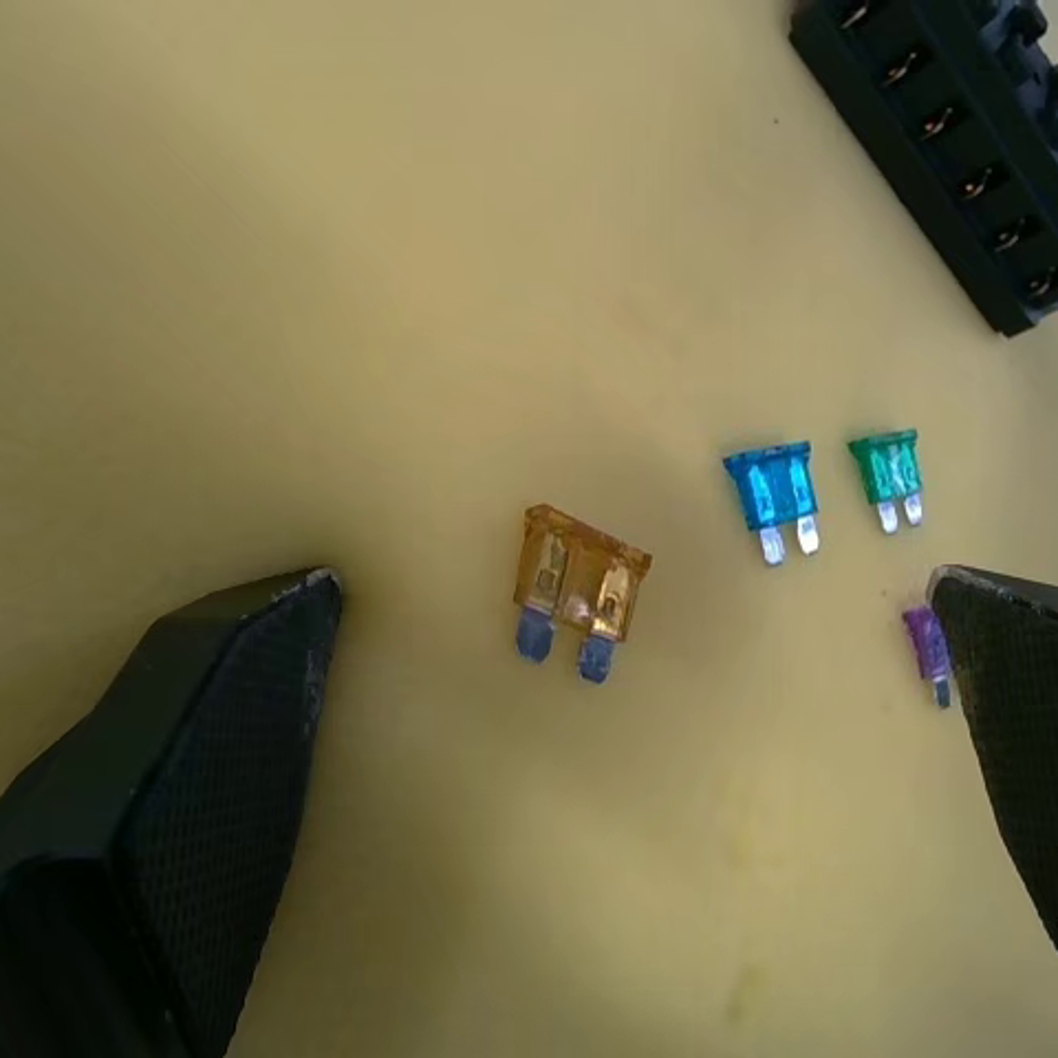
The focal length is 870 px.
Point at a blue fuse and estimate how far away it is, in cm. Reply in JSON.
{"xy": [776, 494], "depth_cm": 13.7}
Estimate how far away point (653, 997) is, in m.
0.101
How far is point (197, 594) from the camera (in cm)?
8.4
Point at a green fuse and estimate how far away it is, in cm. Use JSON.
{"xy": [884, 457], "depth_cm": 15.9}
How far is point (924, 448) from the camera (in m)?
0.173
